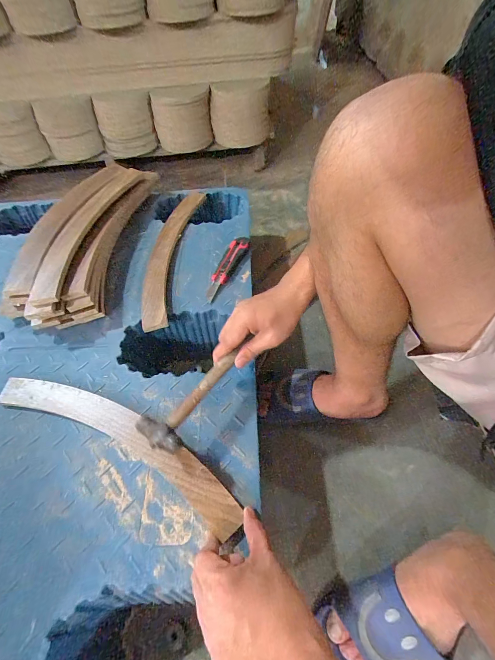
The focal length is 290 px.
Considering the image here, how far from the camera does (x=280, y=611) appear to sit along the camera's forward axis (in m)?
0.268

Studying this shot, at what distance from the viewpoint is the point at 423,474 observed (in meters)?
0.525

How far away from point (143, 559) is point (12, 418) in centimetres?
30.8

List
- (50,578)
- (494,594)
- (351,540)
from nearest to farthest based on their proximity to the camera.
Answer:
(494,594) → (50,578) → (351,540)

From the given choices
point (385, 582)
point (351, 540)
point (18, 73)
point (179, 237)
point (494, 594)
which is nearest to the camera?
point (494, 594)

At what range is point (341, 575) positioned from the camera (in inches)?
17.70

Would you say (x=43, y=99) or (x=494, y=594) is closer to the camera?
(x=494, y=594)

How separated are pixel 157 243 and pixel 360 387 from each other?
0.535 meters

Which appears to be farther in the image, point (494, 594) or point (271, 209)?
point (271, 209)

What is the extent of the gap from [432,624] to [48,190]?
5.303 ft

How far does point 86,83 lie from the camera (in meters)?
0.890

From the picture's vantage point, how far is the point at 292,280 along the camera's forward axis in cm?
44.4

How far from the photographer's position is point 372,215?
9.16 inches

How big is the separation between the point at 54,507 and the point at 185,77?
1155 millimetres

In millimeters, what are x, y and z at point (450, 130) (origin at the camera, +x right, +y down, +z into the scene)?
(131, -129, 191)

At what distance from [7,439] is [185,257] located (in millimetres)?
457

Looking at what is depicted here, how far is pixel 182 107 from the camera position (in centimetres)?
88.2

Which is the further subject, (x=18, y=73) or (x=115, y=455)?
(x=18, y=73)

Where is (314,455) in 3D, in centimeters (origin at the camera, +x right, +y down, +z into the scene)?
(12.8, 23.8, 55.9)

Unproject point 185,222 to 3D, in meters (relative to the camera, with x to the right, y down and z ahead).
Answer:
(-0.155, -0.272, 0.743)

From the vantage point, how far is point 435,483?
1.688 ft

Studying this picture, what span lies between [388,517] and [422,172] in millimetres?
528

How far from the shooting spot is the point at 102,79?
2.867 ft
